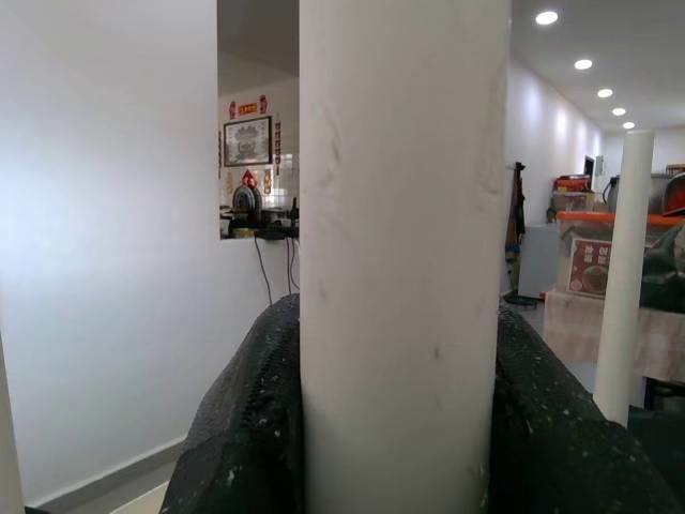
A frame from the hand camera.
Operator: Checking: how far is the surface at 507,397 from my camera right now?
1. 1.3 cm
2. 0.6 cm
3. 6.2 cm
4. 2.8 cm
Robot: 3
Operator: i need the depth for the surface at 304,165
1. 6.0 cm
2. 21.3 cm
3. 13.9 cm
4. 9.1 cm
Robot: 1
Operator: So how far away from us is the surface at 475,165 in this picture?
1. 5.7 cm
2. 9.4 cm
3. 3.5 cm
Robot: 1
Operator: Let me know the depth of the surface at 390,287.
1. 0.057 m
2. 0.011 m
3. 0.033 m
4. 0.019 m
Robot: 1
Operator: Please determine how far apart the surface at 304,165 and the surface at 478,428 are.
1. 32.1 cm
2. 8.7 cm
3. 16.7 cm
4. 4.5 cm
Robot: 4
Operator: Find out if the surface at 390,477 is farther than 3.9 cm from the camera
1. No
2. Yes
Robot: 2
